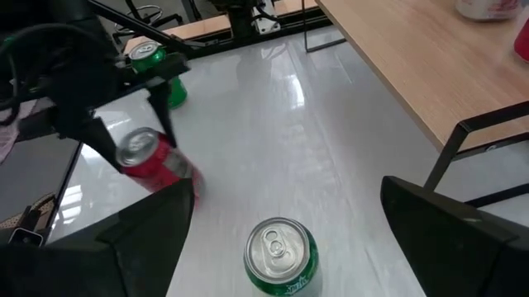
If I'm facing the camera, should I look to my right or left of the green can seen at (282, 250) to find the red can seen at (522, 40)?
[A] left
[B] right
Answer: [A] left
Turn this picture through a half turn: is the red-sided can seen at (154, 163) then on the left or right of it?
[A] right
[B] left
Answer: [A] right
Coming at the red can seen at (522, 40) from the same side as the red-sided can seen at (154, 163): is that the left or right in the camera image?
[A] left
[B] right
Answer: [A] left
